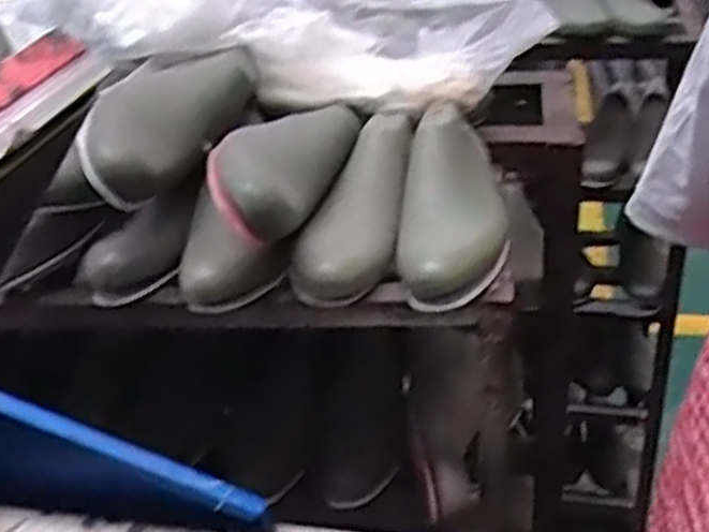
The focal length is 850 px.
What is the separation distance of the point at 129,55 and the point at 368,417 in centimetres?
44.6

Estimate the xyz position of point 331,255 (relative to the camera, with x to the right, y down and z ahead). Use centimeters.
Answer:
(-1.8, -0.8, 68.7)

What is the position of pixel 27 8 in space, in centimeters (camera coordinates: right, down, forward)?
(-33.2, -26.2, 86.7)

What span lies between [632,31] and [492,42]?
1.651ft

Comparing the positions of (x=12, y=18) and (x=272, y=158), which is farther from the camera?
(x=12, y=18)

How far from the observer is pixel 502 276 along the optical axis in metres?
0.710

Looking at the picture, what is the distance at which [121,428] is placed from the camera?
3.076ft

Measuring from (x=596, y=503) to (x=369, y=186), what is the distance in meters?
1.180

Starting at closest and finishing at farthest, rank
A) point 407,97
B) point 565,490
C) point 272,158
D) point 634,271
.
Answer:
1. point 272,158
2. point 407,97
3. point 634,271
4. point 565,490

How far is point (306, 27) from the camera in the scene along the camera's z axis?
79.7 cm

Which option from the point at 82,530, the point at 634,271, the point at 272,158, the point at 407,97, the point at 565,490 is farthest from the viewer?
the point at 565,490

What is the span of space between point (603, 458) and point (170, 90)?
4.293ft

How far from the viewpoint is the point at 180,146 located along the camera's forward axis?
719mm

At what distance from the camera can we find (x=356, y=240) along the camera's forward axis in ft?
2.279

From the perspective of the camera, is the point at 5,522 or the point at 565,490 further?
the point at 565,490

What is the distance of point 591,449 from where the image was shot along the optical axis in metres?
1.719

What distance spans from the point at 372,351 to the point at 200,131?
33.0cm

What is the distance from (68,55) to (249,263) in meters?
0.268

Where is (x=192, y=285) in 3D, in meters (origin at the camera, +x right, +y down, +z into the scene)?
(-0.134, 0.016, 0.704)

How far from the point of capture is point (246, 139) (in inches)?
28.20

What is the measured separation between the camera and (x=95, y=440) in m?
0.747

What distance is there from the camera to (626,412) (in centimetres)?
157.1
